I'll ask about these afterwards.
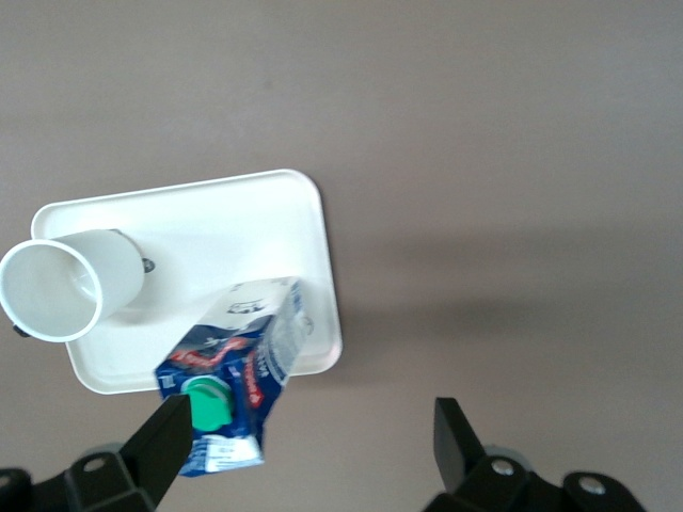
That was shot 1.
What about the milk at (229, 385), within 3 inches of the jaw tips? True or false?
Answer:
false
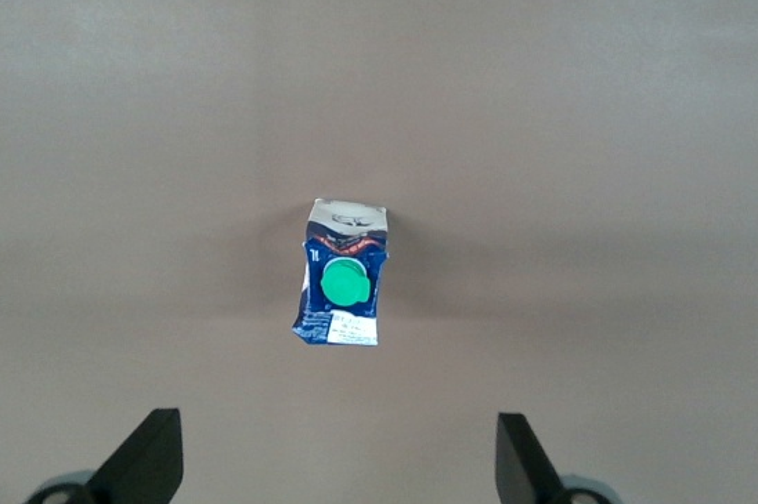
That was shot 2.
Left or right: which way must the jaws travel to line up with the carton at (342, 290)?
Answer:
left
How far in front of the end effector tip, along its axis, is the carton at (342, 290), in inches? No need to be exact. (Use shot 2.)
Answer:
9 inches
